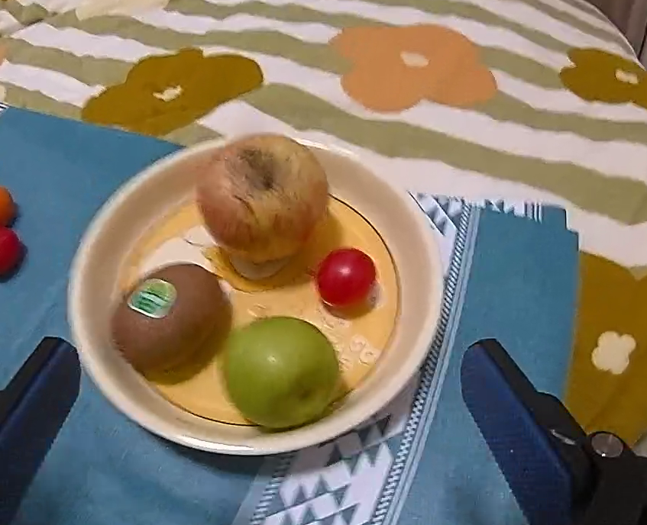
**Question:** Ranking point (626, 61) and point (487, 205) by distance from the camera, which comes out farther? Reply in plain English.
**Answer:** point (626, 61)

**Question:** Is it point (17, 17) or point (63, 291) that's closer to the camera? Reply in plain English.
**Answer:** Pretty sure it's point (63, 291).

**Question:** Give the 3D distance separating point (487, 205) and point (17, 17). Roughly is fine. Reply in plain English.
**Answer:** Approximately 1.18 m.

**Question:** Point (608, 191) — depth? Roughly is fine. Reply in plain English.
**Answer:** Somewhere near 0.54 m.

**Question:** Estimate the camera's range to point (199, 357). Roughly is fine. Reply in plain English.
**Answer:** Estimated at 0.24 m.

